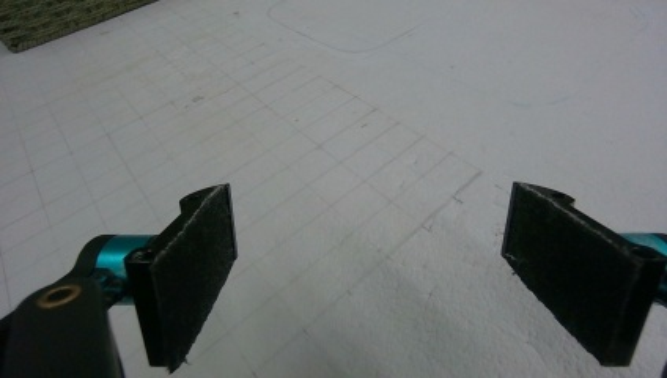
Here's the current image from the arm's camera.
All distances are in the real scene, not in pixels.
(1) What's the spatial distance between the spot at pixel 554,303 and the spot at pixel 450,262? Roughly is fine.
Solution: 7 cm
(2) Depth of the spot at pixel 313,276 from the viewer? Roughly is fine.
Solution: 15 cm
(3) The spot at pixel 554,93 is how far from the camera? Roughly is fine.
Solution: 21 cm
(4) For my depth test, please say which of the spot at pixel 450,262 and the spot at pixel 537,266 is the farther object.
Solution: the spot at pixel 450,262
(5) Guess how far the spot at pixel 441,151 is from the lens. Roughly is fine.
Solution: 19 cm
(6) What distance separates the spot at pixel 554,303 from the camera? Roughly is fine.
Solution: 8 cm
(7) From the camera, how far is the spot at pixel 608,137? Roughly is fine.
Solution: 19 cm
